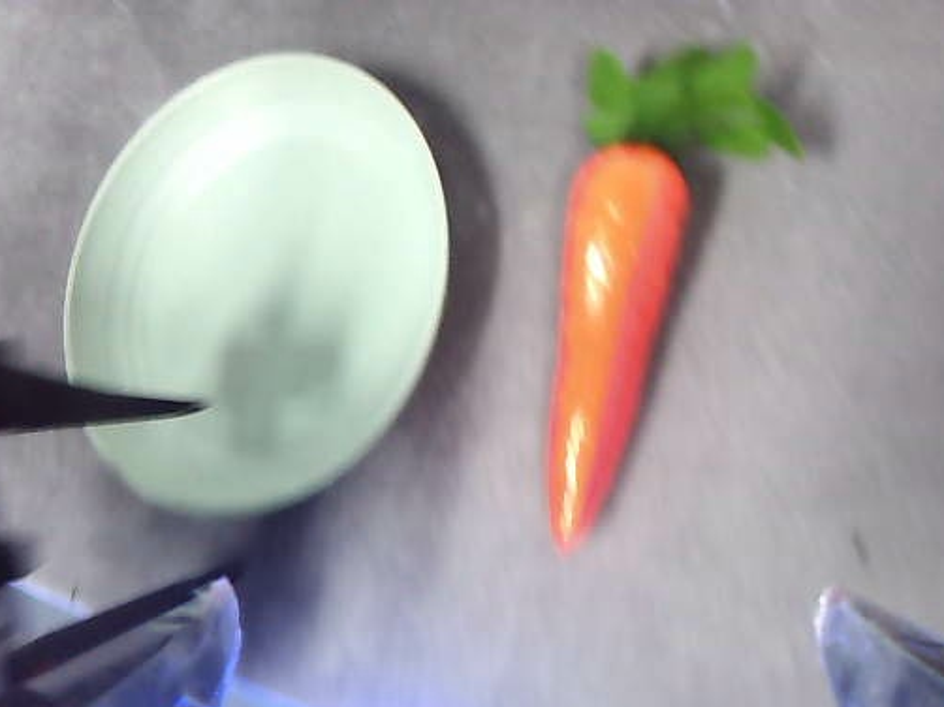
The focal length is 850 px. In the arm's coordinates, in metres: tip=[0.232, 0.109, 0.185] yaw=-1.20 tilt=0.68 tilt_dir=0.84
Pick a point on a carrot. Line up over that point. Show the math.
Carrot: pixel (608, 320)
Going straight down, the gripper lands at: (704, 632)
Gap right in the picture ≈ -0.024 m
Gap up in the picture ≈ 0.105 m
Picture right, in the arm's axes = (cos(yaw), sin(yaw)) = (cos(-1.20), sin(-1.20)) = (0.362, -0.932)
Picture up, in the arm's axes = (-sin(yaw), cos(yaw)) = (0.932, 0.362)
Move = gap right · picture right + gap up · picture up = -0.024 · (0.362, -0.932) + 0.105 · (0.932, 0.362) = (0.089, 0.060) m
Goal = tip + move = (0.232, 0.109) + (0.089, 0.060) = (0.321, 0.169) m
Length of the move = √(0.089² + 0.060²) = 0.107 m
Lined up before the move (within 0.02 m)? 0.107 ≥ 0.02, so no
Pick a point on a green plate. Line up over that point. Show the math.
Green plate: pixel (256, 264)
Going straight down, the gripper lands at: (704, 632)
Gap right in the picture ≈ -0.198 m
Gap up in the picture ≈ 0.165 m
Picture right, in the arm's axes = (cos(yaw), sin(yaw)) = (cos(-1.20), sin(-1.20)) = (0.362, -0.932)
Picture up, in the arm's axes = (-sin(yaw), cos(yaw)) = (0.932, 0.362)
Move = gap right · picture right + gap up · picture up = -0.198 · (0.362, -0.932) + 0.165 · (0.932, 0.362) = (0.082, 0.244) m
Goal = tip + move = (0.232, 0.109) + (0.082, 0.244) = (0.314, 0.353) m
Length of the move = √(0.082² + 0.244²) = 0.257 m
Lined up before the move (within 0.02 m)? 0.257 ≥ 0.02, so no
